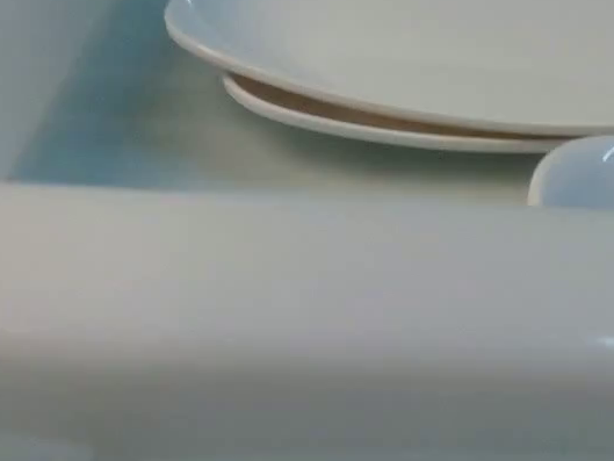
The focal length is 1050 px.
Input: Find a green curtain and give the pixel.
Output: green curtain not visible
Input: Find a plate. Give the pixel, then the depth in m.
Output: 474,4, 0.45 meters
